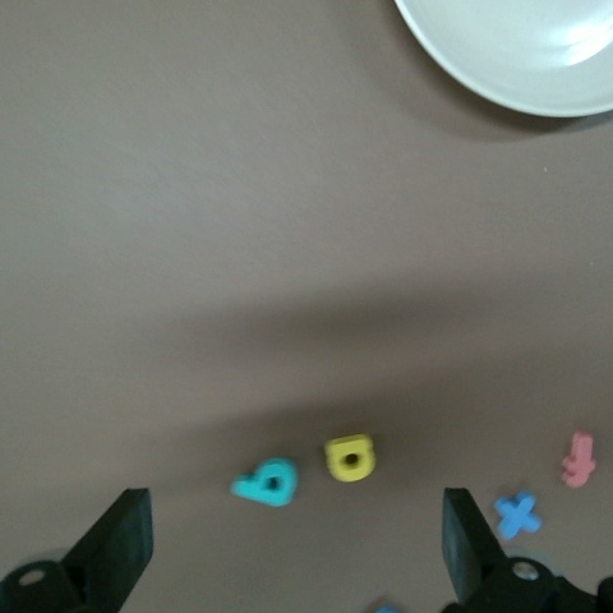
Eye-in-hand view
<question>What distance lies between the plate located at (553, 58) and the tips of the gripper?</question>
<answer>26.2 cm</answer>
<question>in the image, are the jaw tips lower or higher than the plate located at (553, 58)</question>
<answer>lower</answer>
